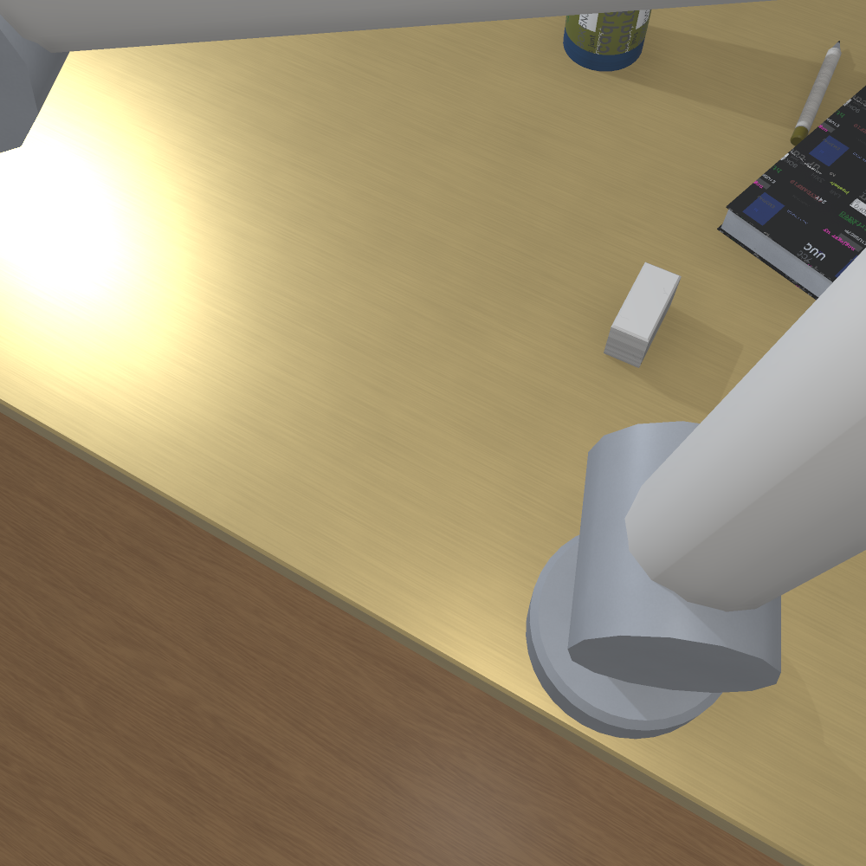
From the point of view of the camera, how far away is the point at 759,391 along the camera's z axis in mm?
247

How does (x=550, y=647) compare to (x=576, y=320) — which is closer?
(x=550, y=647)

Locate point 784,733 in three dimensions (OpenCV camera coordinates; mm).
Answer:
(179, 153, 459)

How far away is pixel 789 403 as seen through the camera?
230 millimetres

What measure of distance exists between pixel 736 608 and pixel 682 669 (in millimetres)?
47

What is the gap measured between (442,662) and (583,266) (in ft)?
0.891

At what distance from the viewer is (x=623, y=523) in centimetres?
34.7

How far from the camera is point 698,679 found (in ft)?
1.188

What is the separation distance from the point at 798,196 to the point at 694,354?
13.2 cm

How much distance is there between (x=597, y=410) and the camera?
21.43 inches

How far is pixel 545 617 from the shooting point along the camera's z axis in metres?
0.453

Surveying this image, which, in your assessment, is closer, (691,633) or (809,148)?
(691,633)

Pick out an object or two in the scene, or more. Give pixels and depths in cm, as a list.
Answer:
- pen (816,94): 64.5 cm

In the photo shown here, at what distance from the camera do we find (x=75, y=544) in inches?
50.91

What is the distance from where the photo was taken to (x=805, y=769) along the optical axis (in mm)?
451

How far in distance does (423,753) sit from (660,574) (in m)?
0.913

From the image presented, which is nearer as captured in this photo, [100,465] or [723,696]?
[723,696]

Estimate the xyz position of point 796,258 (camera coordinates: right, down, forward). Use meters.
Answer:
(0.229, -0.110, 0.570)
